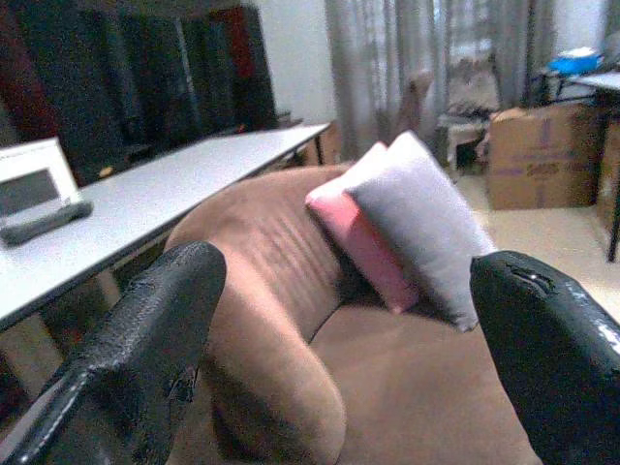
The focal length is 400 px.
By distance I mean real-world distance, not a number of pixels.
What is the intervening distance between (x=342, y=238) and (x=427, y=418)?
44.4 cm

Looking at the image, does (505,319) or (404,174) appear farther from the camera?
(404,174)

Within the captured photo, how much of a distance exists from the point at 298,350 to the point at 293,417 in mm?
95

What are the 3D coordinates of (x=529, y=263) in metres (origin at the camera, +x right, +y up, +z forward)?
(0.047, -0.007, 0.085)

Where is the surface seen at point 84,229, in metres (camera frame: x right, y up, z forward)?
(-0.536, 0.008, 0.930)

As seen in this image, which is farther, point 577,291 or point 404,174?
point 404,174

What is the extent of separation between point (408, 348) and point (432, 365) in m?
0.071

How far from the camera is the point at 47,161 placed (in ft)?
4.271

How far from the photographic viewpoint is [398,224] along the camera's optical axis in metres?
0.802

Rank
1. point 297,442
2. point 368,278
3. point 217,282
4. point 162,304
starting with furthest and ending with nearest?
point 368,278, point 297,442, point 217,282, point 162,304

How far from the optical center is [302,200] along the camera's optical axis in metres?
1.012

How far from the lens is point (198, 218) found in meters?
0.843

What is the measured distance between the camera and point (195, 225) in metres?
0.819

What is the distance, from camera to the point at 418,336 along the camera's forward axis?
835mm

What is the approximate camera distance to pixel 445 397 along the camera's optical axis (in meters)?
0.677

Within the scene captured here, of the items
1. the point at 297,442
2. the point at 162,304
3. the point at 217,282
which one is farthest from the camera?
the point at 297,442

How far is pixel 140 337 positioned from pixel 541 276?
7.5cm

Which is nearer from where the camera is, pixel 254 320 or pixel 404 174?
pixel 254 320

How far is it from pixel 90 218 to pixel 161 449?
1.076 m

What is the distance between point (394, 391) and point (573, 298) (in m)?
0.707

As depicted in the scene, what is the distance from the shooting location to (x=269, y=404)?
1.811ft

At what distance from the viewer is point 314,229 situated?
997 mm

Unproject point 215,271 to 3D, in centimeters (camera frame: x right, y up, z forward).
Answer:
(-2.4, -1.0, 10.0)
